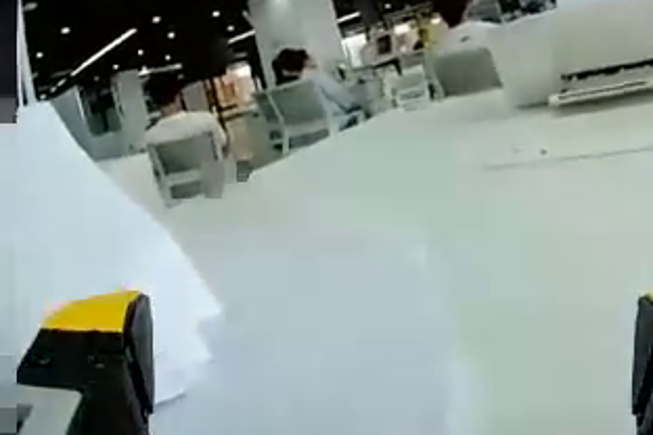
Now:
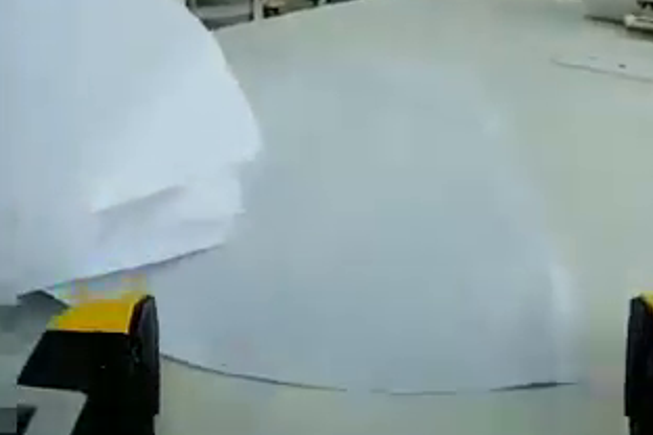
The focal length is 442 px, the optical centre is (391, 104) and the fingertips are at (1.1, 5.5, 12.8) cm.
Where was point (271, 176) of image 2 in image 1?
[232, 330]
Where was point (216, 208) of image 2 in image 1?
[189, 358]
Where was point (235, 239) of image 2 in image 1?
[208, 381]
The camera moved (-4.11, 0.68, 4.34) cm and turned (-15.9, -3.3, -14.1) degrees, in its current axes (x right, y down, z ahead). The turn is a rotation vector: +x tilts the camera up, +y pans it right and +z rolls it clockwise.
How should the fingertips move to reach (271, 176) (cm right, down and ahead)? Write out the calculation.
Match in image 1: (232, 330)
Lens distortion: too large to triangulate
Depth by eye ≈ 20.6 cm
Right of the camera ≈ -5.8 cm
Down from the camera ≈ 3.5 cm
From the fingertips = (right, down, depth) - fingertips = (-5.8, 3.5, 20.6) - (1.1, 5.5, 12.8) = (-6.9, -2.0, 7.8) cm
Would the fingertips close on that exact spot? no
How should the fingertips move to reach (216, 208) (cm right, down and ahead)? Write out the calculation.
Match in image 1: (189, 358)
Lens distortion: too large to triangulate
Depth by eye ≈ 16.9 cm
Right of the camera ≈ -7.2 cm
Down from the camera ≈ 4.3 cm
From the fingertips = (right, down, depth) - fingertips = (-7.2, 4.3, 16.9) - (1.1, 5.5, 12.8) = (-8.3, -1.2, 4.1) cm
Would the fingertips close on that exact spot? no
